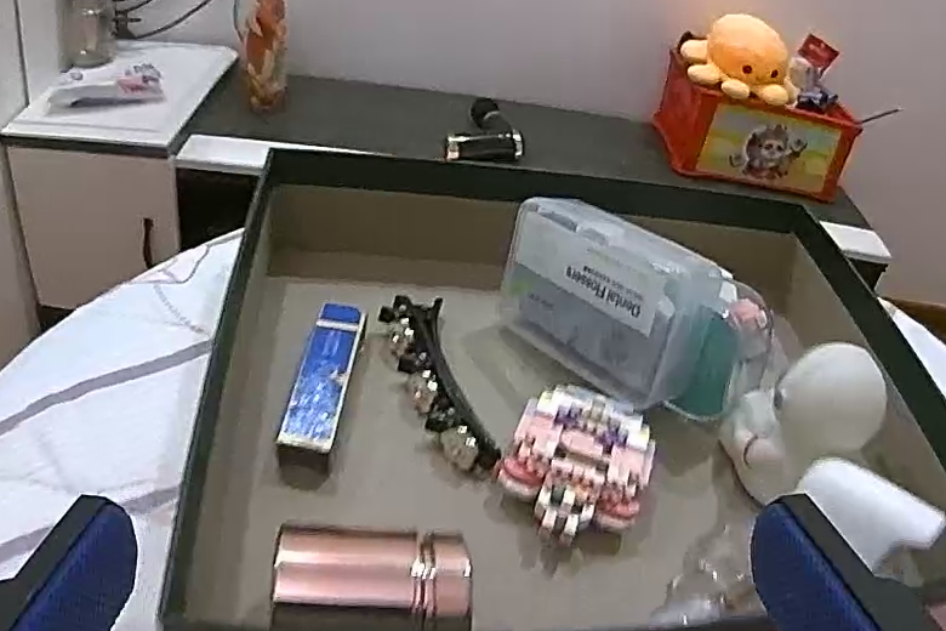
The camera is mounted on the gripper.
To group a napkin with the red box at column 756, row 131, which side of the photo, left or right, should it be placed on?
right
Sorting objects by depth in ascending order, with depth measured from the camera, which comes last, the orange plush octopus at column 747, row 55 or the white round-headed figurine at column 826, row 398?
the orange plush octopus
